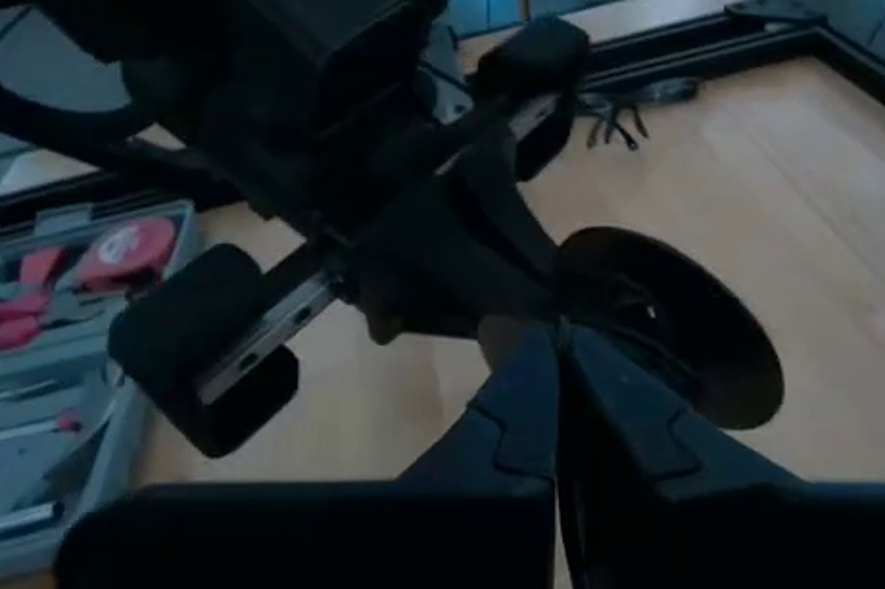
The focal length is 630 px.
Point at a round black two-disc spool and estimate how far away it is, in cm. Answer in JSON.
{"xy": [636, 290], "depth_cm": 17.5}
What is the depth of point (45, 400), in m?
0.336
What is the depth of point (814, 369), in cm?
29.7
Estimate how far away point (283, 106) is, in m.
0.176
